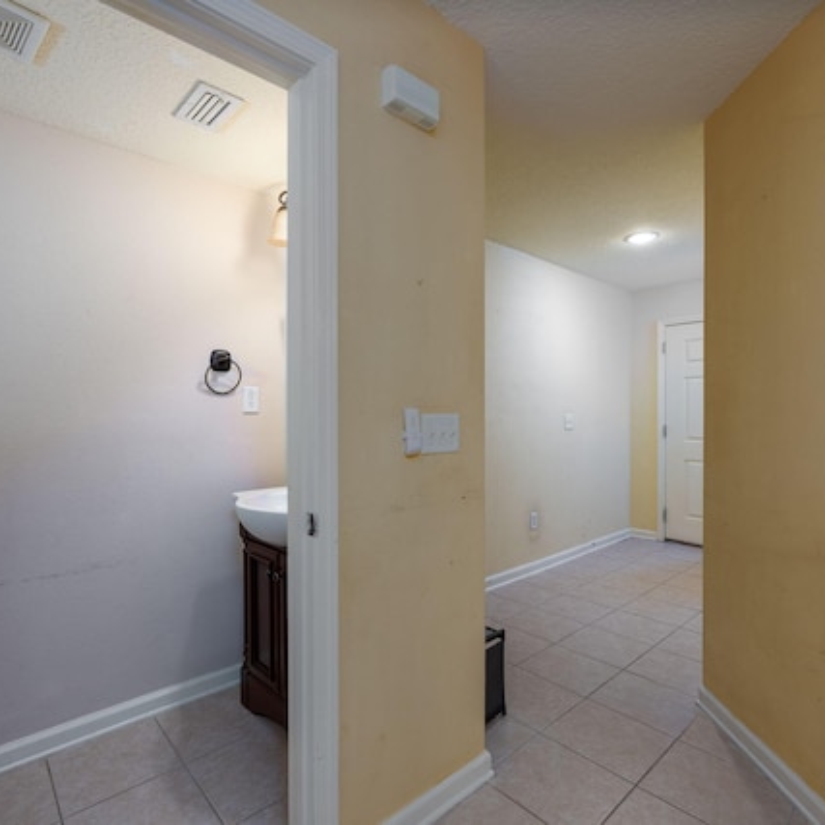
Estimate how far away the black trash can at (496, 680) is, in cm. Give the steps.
Edges: (494, 627), (493, 720)
Physical span: about 35.4 cm
Span in pixels = sqrt((494 - 493)^2 + (720 - 627)^2) = 93 px
Focal length: about 490 px
Depth = focal length * physical span / span in pixels = 490 * 35.4 / 93 = 186.5 cm
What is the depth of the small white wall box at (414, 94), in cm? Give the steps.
Edges: (380, 82), (440, 114)
Physical span: about 18.4 cm
Span in pixels = sqrt((440 - 380)^2 + (114 - 82)^2) = 68 px
Depth = focal length * physical span / span in pixels = 490 * 18.4 / 68 = 132.6 cm
